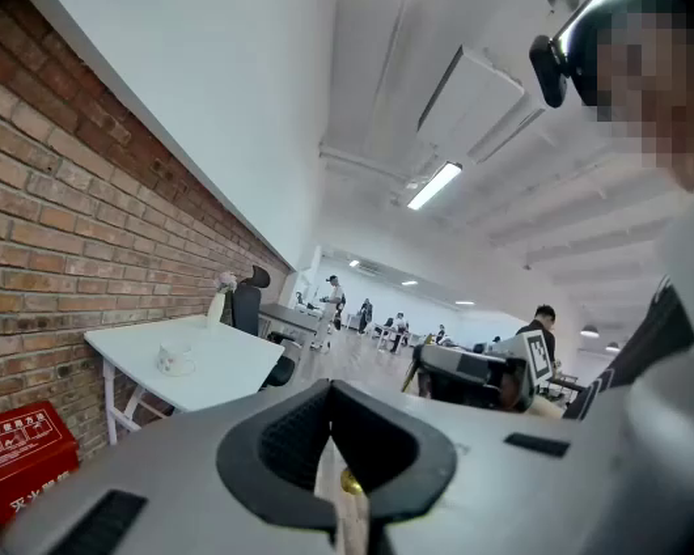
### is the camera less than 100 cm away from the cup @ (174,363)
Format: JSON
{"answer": true}

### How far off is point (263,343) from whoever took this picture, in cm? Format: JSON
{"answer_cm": 109}

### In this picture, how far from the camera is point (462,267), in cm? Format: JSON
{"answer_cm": 414}

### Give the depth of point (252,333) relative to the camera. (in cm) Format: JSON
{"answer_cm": 161}

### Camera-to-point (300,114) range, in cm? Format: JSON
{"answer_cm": 126}

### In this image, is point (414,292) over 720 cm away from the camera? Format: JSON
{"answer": false}

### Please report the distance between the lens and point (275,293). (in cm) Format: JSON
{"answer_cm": 316}

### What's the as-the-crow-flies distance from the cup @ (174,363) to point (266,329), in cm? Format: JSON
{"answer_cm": 281}

